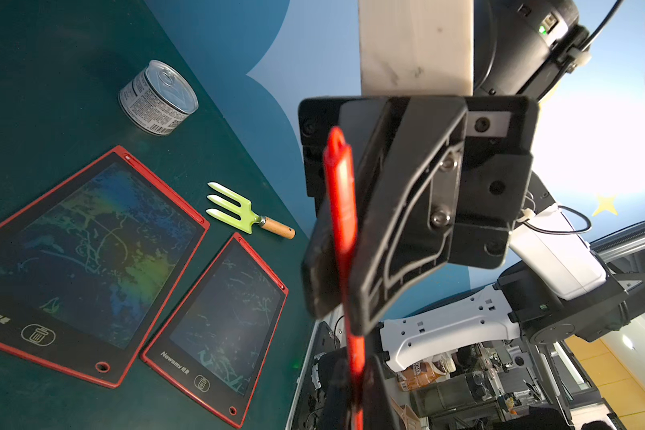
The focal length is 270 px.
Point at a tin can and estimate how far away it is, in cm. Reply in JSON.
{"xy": [157, 100], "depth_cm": 35.3}
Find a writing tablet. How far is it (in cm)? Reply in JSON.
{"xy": [80, 266], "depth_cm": 25.1}
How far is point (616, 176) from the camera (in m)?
0.587
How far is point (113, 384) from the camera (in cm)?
23.7
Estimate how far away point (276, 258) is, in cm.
52.0
